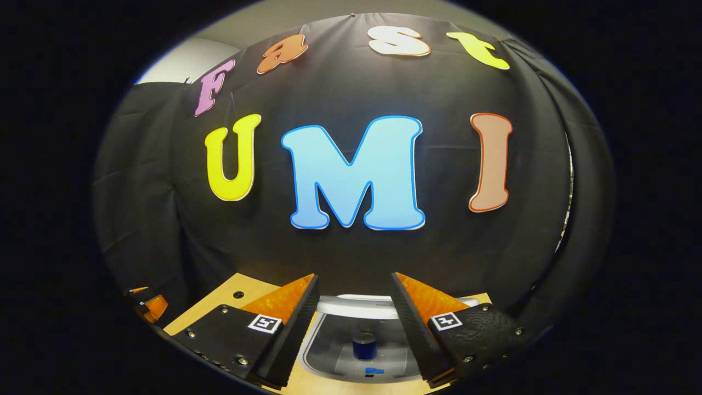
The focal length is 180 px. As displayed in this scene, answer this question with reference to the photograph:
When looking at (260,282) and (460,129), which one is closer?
(460,129)

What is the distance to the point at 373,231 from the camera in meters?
0.427

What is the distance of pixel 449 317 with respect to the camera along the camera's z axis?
0.201 ft

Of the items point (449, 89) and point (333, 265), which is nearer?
point (449, 89)

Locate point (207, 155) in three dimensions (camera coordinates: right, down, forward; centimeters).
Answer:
(-54.4, -20.0, 46.9)

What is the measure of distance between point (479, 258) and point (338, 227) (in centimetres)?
44.8

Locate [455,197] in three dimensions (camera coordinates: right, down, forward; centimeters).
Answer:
(24.8, -1.3, 37.0)

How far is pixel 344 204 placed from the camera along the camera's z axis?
16.00 inches

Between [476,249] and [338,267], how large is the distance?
42.1 centimetres

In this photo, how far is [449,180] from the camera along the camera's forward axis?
0.360m

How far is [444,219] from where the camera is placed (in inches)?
15.41

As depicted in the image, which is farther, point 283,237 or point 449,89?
point 283,237

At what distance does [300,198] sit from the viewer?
1.422ft

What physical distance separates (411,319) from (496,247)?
1.711ft

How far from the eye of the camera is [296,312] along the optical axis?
8.1 cm

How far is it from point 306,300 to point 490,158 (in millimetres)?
476

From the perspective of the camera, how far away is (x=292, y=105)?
0.384 metres
